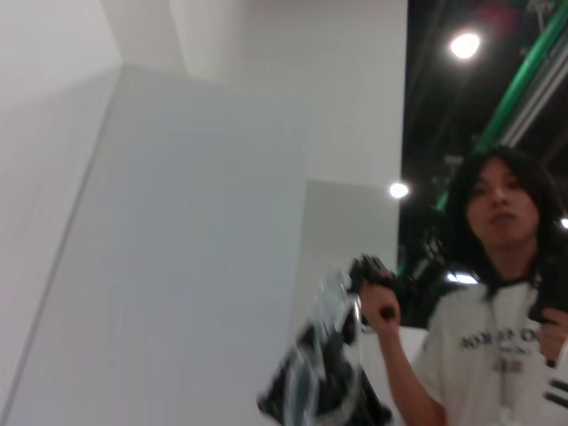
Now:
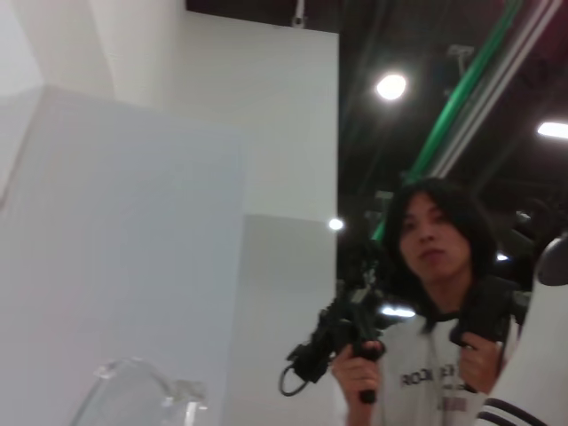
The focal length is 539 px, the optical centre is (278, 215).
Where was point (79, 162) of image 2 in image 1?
[155, 135]
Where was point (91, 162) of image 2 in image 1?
[166, 135]
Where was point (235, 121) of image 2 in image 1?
[300, 87]
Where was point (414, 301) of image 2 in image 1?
[476, 268]
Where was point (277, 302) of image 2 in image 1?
[340, 267]
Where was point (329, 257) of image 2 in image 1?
[393, 224]
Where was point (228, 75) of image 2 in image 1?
[293, 41]
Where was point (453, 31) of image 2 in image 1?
out of view
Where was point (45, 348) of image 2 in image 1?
[129, 304]
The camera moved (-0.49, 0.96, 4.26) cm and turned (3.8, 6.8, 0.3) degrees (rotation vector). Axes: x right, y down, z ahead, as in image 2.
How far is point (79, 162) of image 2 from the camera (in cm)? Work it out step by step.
Same point in image 1: (155, 135)
Lens distortion: small
With the camera's turn undone = (155, 135) rotated by (-3.8, -6.8, -0.3) degrees = (86, 170)
Parallax in y = 170 - 162 = 8 px, too small to triangulate
Estimated depth: about 93.5 cm
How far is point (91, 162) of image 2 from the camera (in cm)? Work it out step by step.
Same point in image 1: (166, 135)
Lens distortion: small
With the camera's turn undone = (166, 135) rotated by (-3.8, -6.8, -0.3) degrees = (98, 170)
Parallax in y = 170 - 162 = 8 px, too small to triangulate
Estimated depth: about 94.0 cm
